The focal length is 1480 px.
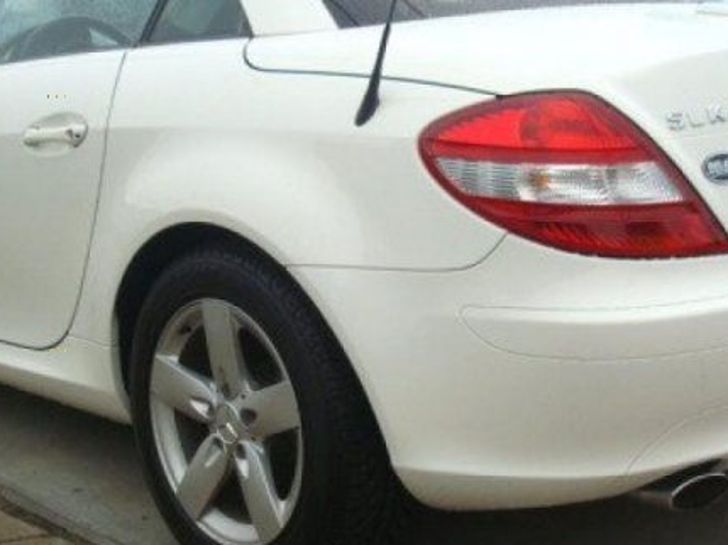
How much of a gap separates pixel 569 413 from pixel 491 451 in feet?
0.55

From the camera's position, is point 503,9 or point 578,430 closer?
point 578,430

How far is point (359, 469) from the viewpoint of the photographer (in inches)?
111

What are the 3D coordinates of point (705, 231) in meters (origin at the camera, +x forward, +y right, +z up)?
(2.60, 0.60, 0.07)

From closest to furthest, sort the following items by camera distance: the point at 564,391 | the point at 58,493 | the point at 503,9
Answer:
1. the point at 564,391
2. the point at 503,9
3. the point at 58,493

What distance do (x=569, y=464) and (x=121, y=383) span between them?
4.11ft

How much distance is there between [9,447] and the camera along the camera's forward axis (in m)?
4.10

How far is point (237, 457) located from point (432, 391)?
58 cm

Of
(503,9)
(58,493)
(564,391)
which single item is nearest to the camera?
(564,391)

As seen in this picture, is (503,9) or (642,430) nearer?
(642,430)

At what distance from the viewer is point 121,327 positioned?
3400 millimetres

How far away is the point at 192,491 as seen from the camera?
3151mm

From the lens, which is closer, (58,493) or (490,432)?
(490,432)

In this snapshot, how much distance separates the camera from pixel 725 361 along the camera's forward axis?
256cm

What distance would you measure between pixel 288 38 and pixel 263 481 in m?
0.92

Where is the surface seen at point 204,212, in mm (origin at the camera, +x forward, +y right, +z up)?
(3008, -325, 122)

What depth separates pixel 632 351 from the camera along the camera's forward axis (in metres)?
2.51

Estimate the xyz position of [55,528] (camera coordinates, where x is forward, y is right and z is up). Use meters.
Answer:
(3.51, -0.73, -0.61)

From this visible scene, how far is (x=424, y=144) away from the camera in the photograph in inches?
104

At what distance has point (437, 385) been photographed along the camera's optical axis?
8.61 ft

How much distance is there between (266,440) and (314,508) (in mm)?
217

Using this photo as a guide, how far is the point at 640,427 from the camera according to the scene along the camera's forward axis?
2.56 metres

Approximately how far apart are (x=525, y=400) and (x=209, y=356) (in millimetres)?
798
